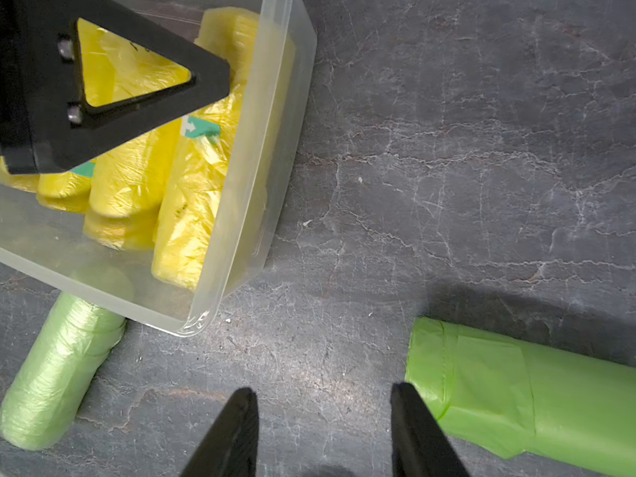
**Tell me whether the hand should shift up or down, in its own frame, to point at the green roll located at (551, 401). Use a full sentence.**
To aim directly at the green roll located at (551, 401), the end effector must shift, in its own frame, down.

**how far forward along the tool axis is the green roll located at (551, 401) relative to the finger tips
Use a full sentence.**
For the fingertips to be even with the green roll located at (551, 401), the arm must advance 6.0 centimeters.

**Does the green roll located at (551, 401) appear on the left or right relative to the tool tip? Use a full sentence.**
Aligning the TCP with the green roll located at (551, 401) requires a shift to the right.

